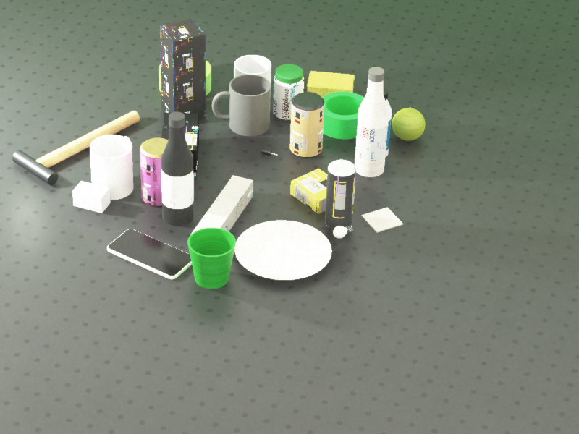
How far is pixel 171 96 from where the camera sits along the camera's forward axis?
10.767 feet

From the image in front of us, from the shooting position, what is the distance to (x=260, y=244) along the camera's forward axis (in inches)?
117.84

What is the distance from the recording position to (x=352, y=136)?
3292 mm

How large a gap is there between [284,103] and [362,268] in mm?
511

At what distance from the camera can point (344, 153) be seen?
3250mm

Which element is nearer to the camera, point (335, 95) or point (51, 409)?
point (51, 409)

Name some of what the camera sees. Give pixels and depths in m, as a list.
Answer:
- phone (150, 254): 2.954 m
- box (183, 68): 3.238 m

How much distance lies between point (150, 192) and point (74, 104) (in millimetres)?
403

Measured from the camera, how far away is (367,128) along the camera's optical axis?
3119mm

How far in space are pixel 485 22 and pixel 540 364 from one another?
118.1cm

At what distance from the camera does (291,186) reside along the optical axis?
10.237 ft

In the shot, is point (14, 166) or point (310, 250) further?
point (14, 166)

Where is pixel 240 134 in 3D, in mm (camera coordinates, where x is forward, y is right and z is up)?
(3293, -101, 172)

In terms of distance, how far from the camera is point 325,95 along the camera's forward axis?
339.3cm

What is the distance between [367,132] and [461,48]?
572mm

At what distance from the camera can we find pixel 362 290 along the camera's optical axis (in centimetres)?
290.1

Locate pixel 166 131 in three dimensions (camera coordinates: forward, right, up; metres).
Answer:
(3.168, -0.244, 0.171)

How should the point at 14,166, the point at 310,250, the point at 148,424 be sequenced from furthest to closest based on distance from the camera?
1. the point at 14,166
2. the point at 310,250
3. the point at 148,424
